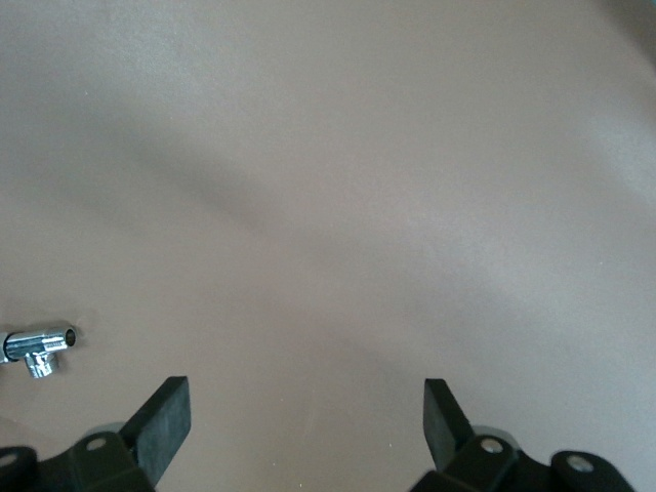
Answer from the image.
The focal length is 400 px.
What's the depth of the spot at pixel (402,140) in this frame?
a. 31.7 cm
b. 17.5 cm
a.
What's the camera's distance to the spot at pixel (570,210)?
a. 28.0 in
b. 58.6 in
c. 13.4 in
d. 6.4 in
c.
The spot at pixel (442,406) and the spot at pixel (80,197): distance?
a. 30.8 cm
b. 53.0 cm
a.
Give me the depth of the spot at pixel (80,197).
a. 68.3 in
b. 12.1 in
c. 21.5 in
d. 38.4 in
b.
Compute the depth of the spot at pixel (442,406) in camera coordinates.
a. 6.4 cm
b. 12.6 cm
b.
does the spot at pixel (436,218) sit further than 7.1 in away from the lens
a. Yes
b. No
a.
